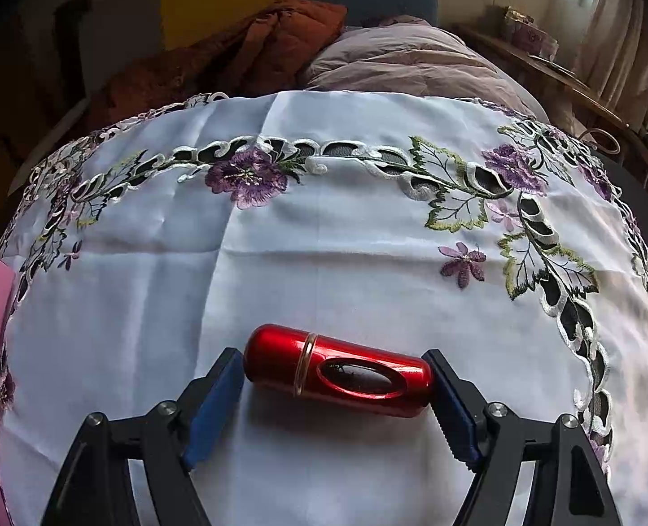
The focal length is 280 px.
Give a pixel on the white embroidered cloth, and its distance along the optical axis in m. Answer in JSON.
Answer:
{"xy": [334, 255], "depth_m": 0.140}

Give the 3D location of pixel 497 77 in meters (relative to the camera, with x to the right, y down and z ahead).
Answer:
(0.271, -0.301, 0.299)

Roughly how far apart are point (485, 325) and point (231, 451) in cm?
13.2

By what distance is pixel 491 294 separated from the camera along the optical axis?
0.415 feet

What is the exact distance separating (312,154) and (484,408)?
0.179m

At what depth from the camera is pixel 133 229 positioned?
15.3 cm

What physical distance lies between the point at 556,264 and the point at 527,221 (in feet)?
0.122

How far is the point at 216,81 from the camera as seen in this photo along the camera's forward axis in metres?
0.380

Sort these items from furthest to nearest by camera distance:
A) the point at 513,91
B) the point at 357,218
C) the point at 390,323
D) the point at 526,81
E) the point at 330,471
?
the point at 526,81 → the point at 513,91 → the point at 357,218 → the point at 390,323 → the point at 330,471

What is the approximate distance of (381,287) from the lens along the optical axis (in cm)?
13.1

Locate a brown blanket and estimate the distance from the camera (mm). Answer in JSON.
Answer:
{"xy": [244, 54], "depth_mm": 351}

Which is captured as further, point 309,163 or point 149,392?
point 309,163

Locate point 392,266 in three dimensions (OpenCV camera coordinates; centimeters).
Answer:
(3.4, 0.2, 13.7)

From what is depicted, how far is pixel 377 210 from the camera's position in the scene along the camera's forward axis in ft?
0.510

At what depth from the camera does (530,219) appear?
153 millimetres

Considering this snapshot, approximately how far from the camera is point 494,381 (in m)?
0.103

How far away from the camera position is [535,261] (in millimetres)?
135

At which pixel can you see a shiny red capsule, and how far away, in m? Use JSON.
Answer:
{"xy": [280, 355], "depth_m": 0.095}

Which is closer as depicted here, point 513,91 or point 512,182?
point 512,182

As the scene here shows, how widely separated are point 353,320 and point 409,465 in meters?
0.070

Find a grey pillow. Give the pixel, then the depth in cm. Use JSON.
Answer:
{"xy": [405, 63], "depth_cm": 31.2}
